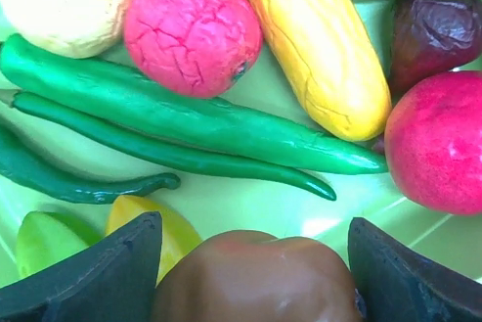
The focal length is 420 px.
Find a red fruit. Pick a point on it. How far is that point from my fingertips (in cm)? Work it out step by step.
Where the fingertips would meet: pixel (254, 225), depth ≈ 14.9 cm
Red fruit: pixel (465, 136), depth ≈ 18.7 cm
Ahead = object depth - fingertip depth = 18.7 - 14.9 = 3.8 cm
Right of the fingertips ≈ 9.3 cm
Down from the fingertips ≈ -3.5 cm
Straight-line distance = √(ahead² + right² + down²) = √(3.8² + 9.3² + (-3.5)²) = 10.6 cm
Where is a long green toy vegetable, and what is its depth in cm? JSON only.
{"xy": [100, 87], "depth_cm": 23.7}
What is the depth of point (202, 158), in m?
0.255
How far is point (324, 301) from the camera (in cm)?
10.8
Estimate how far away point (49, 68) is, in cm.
23.7
